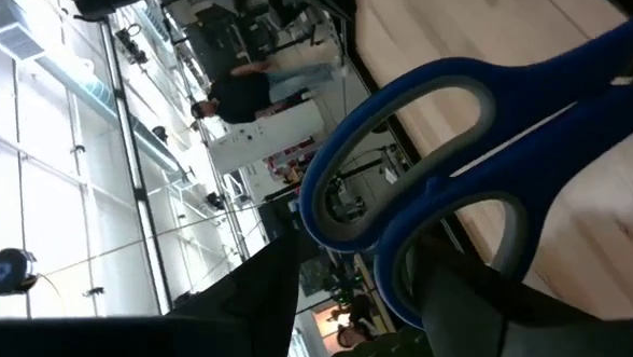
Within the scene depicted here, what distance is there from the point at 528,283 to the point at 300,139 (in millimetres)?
4260

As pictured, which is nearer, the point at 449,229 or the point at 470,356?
the point at 470,356

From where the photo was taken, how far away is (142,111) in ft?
13.777

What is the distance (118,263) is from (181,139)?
1748 mm

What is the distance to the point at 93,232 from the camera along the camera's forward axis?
330.2 centimetres

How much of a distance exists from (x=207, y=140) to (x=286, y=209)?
1803 mm

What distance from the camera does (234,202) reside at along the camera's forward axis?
443.6cm

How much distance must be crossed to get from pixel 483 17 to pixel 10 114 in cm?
394.9

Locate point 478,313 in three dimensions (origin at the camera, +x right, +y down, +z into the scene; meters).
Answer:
(0.031, 0.026, 0.065)

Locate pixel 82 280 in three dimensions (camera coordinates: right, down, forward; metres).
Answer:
(-2.000, 0.874, 2.968)

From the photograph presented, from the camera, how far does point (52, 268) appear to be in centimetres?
281.1

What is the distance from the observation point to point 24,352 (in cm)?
3.5

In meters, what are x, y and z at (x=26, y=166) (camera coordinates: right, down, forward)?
(-2.469, -0.100, 2.980)

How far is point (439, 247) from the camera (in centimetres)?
9.0

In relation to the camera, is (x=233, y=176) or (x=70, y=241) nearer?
(x=70, y=241)

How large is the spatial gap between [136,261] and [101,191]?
0.807 meters

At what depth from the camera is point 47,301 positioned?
8.680 ft

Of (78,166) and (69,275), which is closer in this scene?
(69,275)

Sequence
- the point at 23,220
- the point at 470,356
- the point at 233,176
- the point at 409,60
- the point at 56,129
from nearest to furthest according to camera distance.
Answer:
the point at 470,356, the point at 409,60, the point at 23,220, the point at 56,129, the point at 233,176

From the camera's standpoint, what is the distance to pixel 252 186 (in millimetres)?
4442

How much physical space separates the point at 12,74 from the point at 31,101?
269 millimetres

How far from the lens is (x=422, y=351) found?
1.261 ft

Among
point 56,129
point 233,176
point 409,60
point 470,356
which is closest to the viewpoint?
point 470,356
